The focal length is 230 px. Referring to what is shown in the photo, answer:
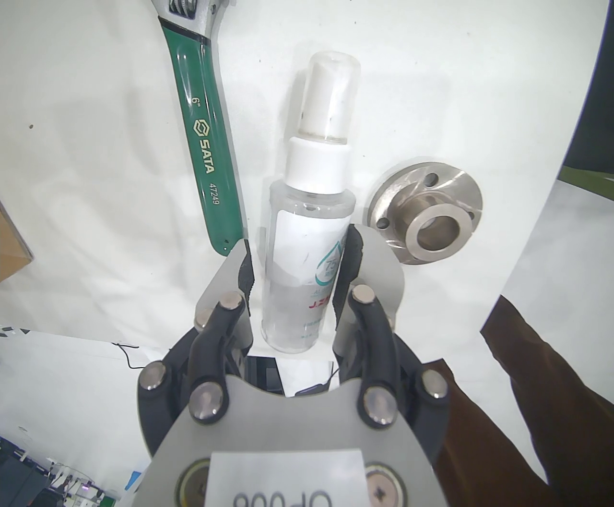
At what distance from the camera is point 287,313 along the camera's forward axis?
0.11 metres

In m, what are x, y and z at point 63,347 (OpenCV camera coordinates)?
(-1.426, 0.640, 1.285)

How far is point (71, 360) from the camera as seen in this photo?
1340 mm

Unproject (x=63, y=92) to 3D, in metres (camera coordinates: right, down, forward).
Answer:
(-0.122, -0.078, 0.108)

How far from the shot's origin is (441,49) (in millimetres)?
87

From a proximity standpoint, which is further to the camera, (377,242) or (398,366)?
(377,242)

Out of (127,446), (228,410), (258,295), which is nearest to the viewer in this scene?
(228,410)

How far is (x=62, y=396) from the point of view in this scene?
5.312ft

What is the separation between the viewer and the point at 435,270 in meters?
0.14

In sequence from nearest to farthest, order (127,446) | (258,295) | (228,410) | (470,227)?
(228,410)
(470,227)
(258,295)
(127,446)

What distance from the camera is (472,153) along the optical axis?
0.10 metres

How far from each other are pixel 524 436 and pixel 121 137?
2.55 m

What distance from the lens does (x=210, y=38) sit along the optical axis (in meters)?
0.09

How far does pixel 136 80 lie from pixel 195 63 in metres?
0.04

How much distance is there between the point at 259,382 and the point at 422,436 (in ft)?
2.42

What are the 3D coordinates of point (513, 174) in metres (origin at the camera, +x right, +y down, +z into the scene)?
(0.108, -0.034, 0.107)

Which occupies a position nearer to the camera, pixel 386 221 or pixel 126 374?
pixel 386 221

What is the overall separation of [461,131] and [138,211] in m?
0.18

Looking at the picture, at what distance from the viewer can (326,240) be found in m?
0.09

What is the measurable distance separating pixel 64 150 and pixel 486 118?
223 mm

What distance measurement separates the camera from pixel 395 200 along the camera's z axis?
11.4cm

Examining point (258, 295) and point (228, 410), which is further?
point (258, 295)

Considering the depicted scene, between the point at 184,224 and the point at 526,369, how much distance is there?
2.357 feet
